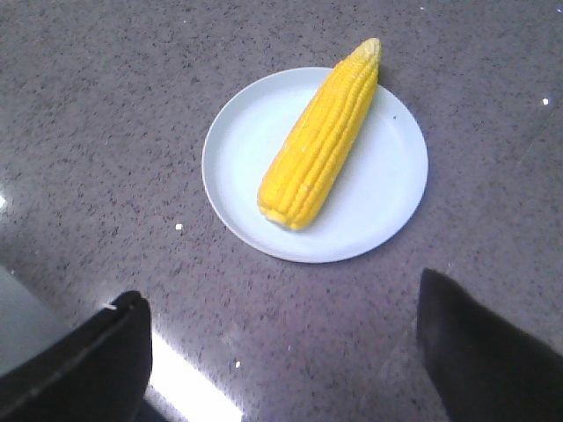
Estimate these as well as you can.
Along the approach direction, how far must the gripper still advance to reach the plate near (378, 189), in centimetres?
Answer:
approx. 24.4 cm
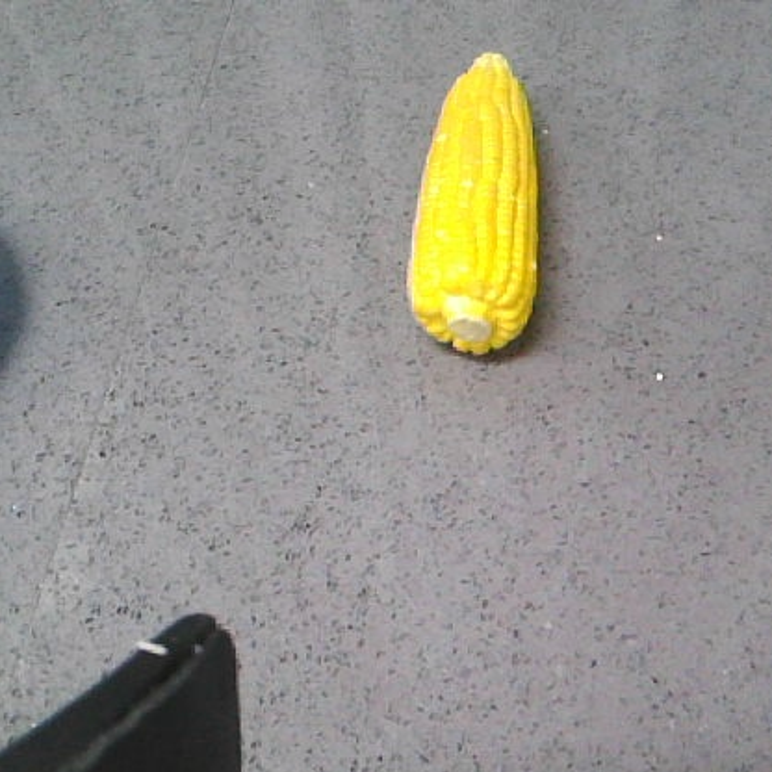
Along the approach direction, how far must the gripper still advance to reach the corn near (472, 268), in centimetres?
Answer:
approx. 24.7 cm
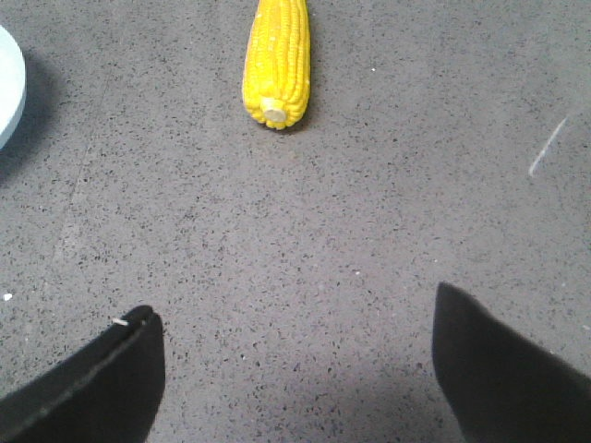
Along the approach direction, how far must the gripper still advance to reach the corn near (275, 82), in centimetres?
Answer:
approx. 24.4 cm
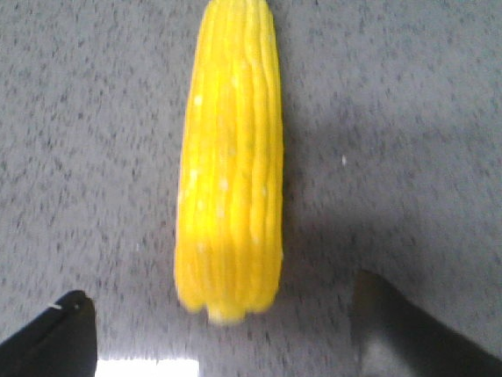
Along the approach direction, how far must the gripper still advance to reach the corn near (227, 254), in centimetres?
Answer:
approx. 7.0 cm
